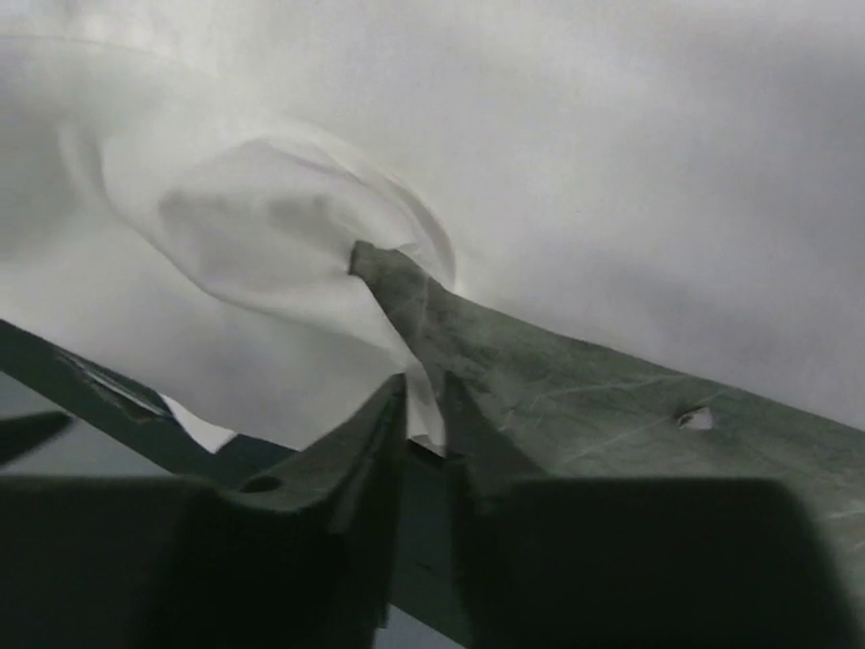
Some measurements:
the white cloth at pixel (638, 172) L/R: right
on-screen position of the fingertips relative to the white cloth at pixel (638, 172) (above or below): below
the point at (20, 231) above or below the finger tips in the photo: above
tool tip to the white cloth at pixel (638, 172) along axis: 22 mm
